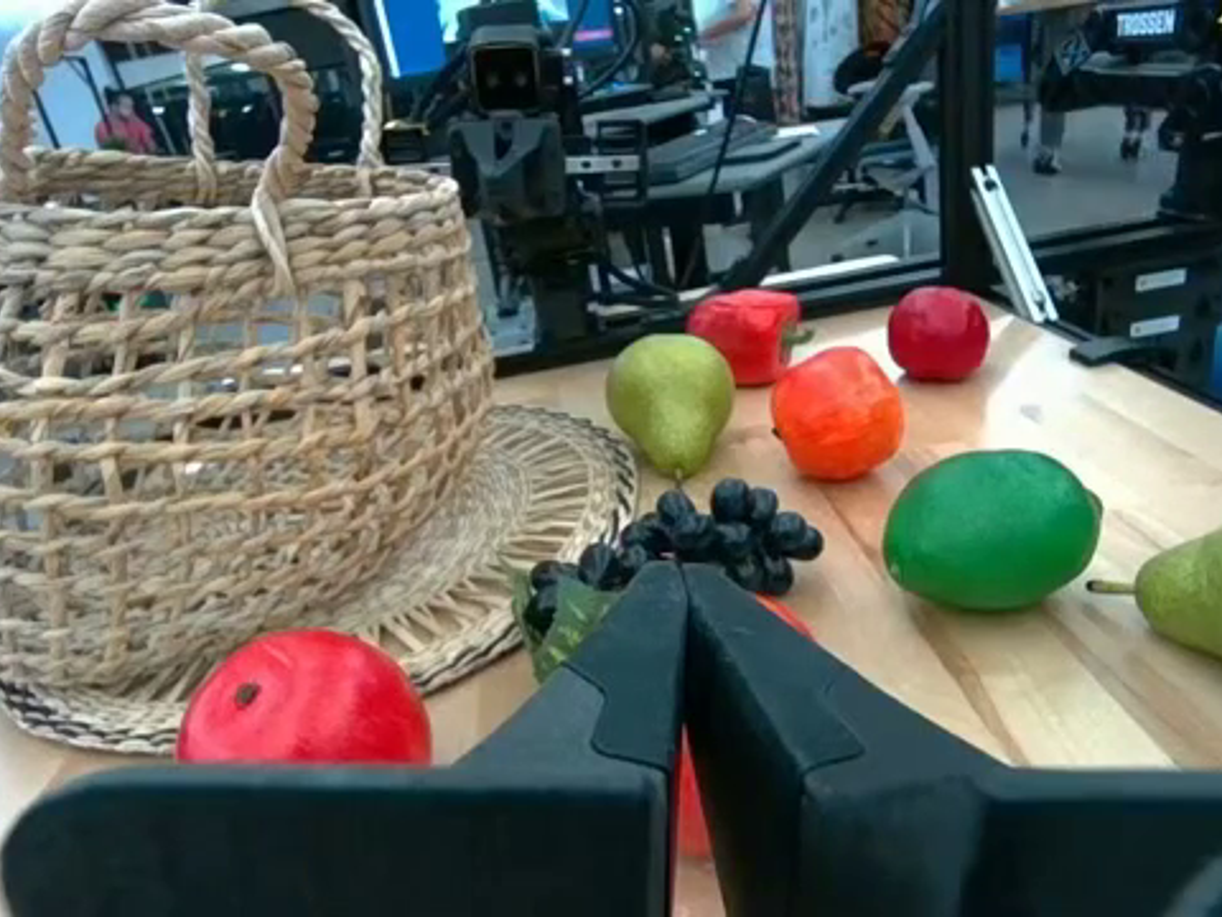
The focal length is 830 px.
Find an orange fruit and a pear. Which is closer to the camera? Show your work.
Orange fruit: at (838, 408), depth ≈ 43.1 cm
Pear: at (670, 383), depth ≈ 49.6 cm
Depths: 43.1 < 49.6
Answer: orange fruit
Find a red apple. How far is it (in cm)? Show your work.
Location: (935, 322)
Edges: (889, 334), (989, 334)
Size in pixels = 989 - 889 = 100 px
Actual size ≈ 6.3 cm
Distance = focal length · actual size / size in pixels = 830 · 6.3 / 100 = 52.3 cm
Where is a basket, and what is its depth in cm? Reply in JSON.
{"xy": [176, 396], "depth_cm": 32.8}
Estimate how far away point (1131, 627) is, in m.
0.318
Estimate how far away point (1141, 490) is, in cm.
40.2
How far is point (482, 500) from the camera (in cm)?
50.7
